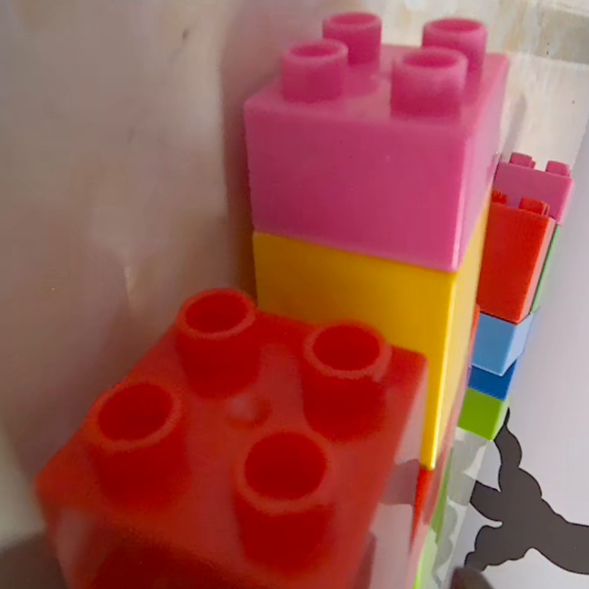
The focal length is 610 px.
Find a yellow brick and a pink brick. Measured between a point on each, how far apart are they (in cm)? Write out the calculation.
Yellow brick: at (318, 283), depth ≈ 9.8 cm
Pink brick: at (374, 124), depth ≈ 8.1 cm
Gap across the image ≈ 2.1 cm
Depth gap = 9.8 - 8.1 = 1.7 cm
Distance = √(gap across the image² + depth gap²) = √(2.1² + 1.7²) = 2.7 cm
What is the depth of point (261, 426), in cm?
7.4
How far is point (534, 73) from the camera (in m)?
0.30
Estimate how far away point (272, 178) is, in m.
0.09
